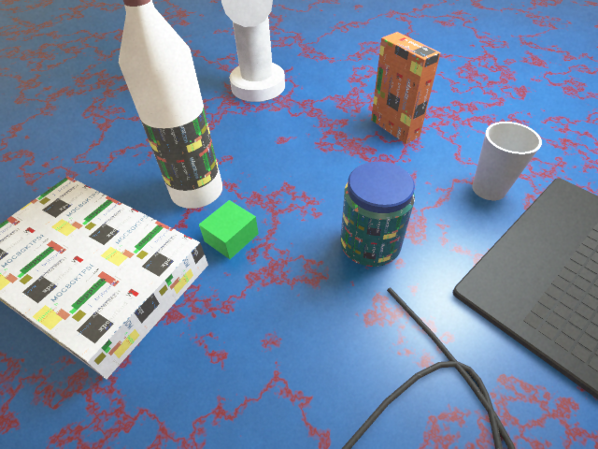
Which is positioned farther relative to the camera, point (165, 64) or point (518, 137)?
point (518, 137)

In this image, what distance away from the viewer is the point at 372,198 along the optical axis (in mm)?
468

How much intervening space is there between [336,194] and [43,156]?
0.555 m

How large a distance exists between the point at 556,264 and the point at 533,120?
1.196 feet

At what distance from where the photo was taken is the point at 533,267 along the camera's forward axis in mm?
533

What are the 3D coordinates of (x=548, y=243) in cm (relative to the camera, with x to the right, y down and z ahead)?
(35.4, 2.7, 55.8)

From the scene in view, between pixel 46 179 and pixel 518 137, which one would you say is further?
pixel 46 179

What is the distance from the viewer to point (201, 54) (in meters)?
0.987

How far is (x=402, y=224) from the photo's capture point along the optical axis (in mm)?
494

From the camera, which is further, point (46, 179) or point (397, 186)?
point (46, 179)

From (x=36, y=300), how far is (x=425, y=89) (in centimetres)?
64.3

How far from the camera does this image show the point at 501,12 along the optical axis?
3.609 ft

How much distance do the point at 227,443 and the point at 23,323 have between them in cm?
31.7

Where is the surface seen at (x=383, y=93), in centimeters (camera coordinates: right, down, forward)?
(15.4, -24.0, 71.8)

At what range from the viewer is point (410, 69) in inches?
25.20

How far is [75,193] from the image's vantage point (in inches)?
23.35

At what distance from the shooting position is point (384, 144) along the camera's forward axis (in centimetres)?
73.3

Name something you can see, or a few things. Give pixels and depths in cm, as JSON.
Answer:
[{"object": "cup", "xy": [503, 162], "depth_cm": 56.6}, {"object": "jar", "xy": [376, 212], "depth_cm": 47.4}, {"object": "box", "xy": [92, 271], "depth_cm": 49.8}, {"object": "bottle", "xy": [169, 105], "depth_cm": 49.9}]
